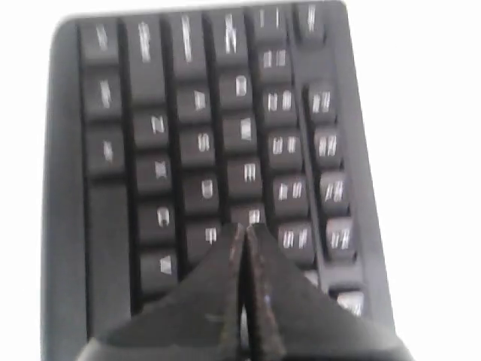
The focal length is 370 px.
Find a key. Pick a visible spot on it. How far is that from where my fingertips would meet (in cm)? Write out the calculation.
Where the fingertips would meet: pixel (244, 269), depth ≈ 12.0 cm
Key: pixel (146, 63), depth ≈ 16.1 cm
Ahead = object depth - fingertip depth = 16.1 - 12.0 = 4.1 cm
Right of the fingertips ≈ -4.2 cm
Down from the fingertips ≈ -7.8 cm
Distance = √(ahead² + right² + down²) = √(4.1² + (-4.2)² + (-7.8)²) = 9.8 cm
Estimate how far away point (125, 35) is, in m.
0.164
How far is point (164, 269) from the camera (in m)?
0.148
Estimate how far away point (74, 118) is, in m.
0.160
